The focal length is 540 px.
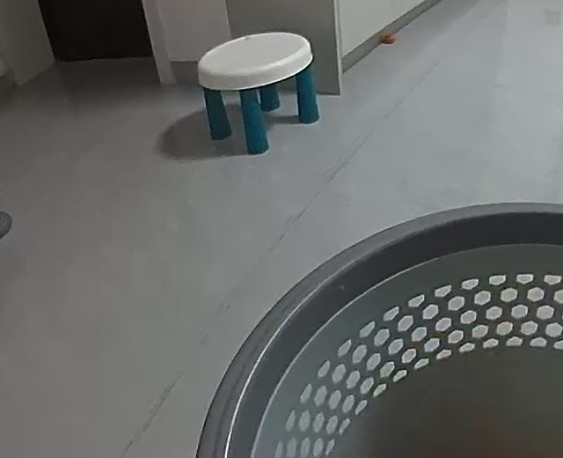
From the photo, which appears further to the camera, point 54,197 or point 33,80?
point 33,80

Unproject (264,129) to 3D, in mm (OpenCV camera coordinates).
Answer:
(-45, -228, 1223)

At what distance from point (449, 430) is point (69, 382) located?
709 mm

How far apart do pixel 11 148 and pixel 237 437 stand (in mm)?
1744

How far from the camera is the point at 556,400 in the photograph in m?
0.278

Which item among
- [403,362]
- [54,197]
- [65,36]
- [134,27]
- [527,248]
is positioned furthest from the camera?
[65,36]

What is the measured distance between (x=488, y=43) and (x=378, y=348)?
5.447 feet

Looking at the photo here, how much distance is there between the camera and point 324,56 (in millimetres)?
1374

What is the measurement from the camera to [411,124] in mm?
1255

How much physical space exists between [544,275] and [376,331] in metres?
0.091

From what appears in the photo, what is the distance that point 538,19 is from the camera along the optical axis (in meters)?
1.842

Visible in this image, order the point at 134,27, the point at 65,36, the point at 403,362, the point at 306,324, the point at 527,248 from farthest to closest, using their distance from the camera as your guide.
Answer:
the point at 65,36, the point at 134,27, the point at 403,362, the point at 527,248, the point at 306,324

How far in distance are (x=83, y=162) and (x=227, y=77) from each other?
1.683 feet

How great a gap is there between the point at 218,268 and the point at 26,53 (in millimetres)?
1837

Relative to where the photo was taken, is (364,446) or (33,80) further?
(33,80)

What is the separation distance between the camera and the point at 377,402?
0.273 metres

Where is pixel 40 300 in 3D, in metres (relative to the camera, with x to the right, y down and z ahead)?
(-0.490, 0.117, 1.002)

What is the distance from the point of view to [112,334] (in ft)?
2.925

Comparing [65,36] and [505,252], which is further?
[65,36]

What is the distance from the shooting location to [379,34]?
1.643 m

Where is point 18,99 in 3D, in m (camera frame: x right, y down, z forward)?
(-1.106, -0.570, 2.016)

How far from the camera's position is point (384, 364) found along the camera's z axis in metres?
0.265

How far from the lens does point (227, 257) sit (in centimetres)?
98.3
